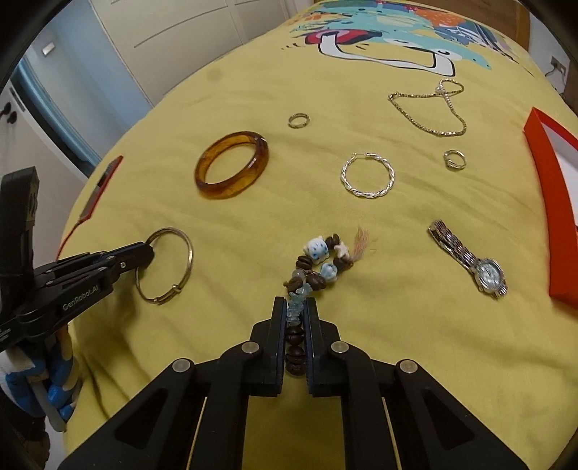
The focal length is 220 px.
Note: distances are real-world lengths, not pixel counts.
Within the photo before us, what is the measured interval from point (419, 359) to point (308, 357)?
0.07 metres

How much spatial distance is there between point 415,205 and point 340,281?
7.3 cm

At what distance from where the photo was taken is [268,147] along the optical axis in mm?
187

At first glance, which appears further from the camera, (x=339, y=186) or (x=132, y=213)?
(x=132, y=213)

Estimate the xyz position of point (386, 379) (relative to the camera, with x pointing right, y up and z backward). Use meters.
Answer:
(0.032, -0.045, -0.061)

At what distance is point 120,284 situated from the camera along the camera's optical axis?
174mm

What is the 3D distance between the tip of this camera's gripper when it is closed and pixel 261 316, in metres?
0.02

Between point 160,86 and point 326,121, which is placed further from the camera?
point 160,86

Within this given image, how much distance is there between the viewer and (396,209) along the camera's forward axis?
0.445 feet

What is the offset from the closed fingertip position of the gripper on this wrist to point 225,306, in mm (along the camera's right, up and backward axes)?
(-46, -3, -9)

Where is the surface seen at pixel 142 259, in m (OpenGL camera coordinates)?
(-0.136, -0.011, -0.165)

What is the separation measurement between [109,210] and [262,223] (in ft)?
0.90

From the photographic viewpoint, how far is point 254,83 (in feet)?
0.89

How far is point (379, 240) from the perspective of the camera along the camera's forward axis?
0.13 m

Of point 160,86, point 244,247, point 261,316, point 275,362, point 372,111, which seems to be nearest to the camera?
point 275,362

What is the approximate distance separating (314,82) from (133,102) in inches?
37.53

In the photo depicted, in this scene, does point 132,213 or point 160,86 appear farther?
point 160,86

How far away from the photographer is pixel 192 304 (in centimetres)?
14.5

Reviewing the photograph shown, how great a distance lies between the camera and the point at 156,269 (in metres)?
0.17

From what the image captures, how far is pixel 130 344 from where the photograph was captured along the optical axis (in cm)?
14.2

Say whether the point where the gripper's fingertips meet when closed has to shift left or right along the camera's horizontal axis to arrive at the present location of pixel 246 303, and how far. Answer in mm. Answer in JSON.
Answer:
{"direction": "left", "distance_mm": 32}

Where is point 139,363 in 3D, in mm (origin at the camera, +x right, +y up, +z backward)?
(-129, -97, -133)

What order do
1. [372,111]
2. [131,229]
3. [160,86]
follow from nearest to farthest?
1. [372,111]
2. [131,229]
3. [160,86]

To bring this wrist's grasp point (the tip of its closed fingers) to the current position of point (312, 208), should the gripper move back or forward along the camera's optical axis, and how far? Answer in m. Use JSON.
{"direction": "forward", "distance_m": 0.022}

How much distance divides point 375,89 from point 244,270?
0.23 metres

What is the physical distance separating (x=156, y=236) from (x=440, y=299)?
0.765 ft

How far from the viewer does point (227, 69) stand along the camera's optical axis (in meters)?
0.38
